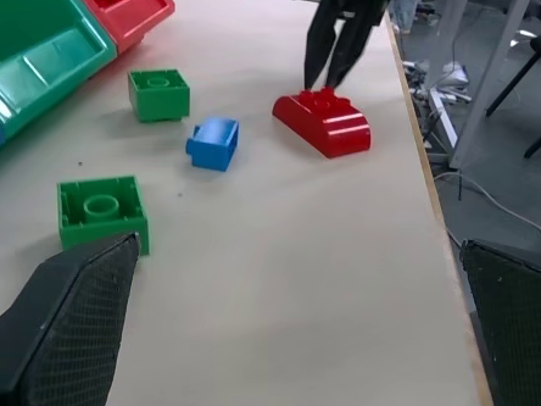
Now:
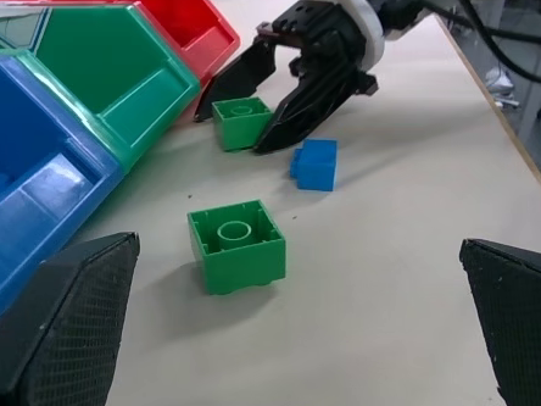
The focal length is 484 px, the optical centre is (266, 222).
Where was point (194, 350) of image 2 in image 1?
hidden
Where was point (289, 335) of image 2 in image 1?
[142, 313]
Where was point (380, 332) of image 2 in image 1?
[232, 316]
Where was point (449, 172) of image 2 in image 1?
[345, 164]
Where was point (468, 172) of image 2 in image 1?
[364, 166]
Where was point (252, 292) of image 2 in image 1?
hidden
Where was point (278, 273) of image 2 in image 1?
[145, 251]
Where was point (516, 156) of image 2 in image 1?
[413, 155]
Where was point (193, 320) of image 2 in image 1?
hidden
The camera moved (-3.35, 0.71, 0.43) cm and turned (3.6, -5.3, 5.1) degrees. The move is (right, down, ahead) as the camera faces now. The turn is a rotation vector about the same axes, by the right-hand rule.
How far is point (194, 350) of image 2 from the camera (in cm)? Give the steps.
Same point in image 1: hidden, so can't triangulate
Depth ≈ 16.9 cm
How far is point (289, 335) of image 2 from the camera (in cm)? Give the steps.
Same point in image 1: (142, 313)
Lens distortion: small
Corrected for the turn = (142, 313) rotated by (-3.6, 5.3, -5.1) degrees = (197, 352)
Disparity in x = 197 - 289 = -92 px
Pixels from centre = 197 - 266 = -69 px
Depth = (focal length * move right - pixels from centre * move ahead) / disparity = (484 * (-3.35) - (-69) * 0.43) / (-92) = (-1621.4 - (-29.67)) / (-92) = -1591.73 / (-92) = 17.3 cm
